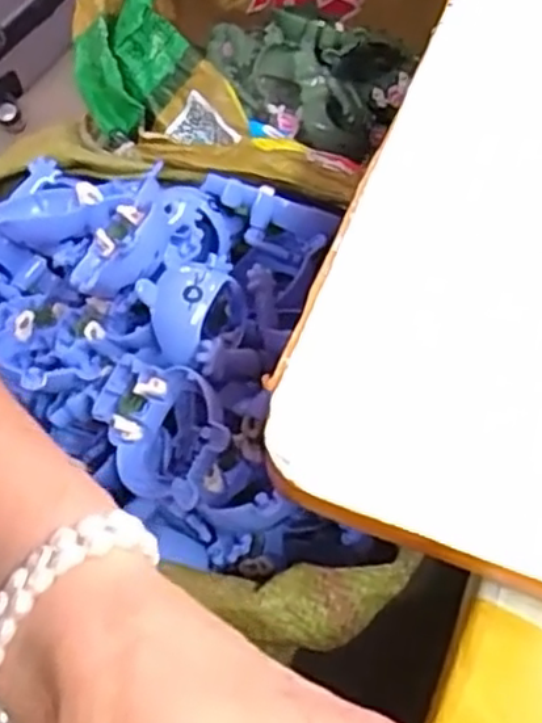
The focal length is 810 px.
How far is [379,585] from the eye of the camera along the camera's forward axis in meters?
0.338

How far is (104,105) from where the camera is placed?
1.818 feet

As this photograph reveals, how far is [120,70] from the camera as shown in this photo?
54.4 cm

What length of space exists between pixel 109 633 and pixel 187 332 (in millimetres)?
226

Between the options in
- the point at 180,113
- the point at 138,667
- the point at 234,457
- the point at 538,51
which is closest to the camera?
the point at 138,667

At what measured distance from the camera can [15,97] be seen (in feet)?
4.331

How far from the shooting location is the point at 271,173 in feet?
1.599

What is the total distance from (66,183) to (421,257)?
24.6 cm

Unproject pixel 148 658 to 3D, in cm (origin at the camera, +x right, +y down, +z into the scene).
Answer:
(-2.7, 6.6, 19.6)

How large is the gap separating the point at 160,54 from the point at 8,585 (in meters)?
0.427

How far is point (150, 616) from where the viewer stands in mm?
205

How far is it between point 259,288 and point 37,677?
25.9cm

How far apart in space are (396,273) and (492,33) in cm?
17.1

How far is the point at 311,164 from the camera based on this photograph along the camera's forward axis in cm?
50.5

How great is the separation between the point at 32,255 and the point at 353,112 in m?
0.250

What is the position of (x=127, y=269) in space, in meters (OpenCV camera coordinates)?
(-0.071, -0.046, 0.401)

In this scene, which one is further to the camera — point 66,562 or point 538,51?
point 538,51

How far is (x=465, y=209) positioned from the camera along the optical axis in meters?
0.551

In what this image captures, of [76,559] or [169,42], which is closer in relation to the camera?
[76,559]

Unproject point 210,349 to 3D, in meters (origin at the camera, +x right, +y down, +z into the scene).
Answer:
(-0.029, -0.007, 0.400)

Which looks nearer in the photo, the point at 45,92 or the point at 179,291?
the point at 179,291

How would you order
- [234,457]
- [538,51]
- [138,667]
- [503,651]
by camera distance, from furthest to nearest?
[538,51] → [234,457] → [503,651] → [138,667]

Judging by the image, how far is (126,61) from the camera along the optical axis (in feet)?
1.781
